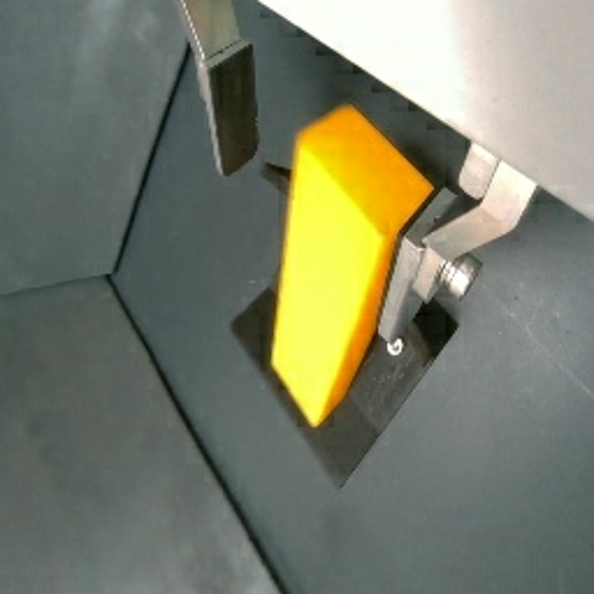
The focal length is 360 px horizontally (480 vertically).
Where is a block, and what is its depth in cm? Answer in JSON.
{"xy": [351, 196], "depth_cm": 13.2}
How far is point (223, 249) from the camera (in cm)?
32.6
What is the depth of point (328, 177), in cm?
13.6
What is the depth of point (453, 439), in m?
0.23
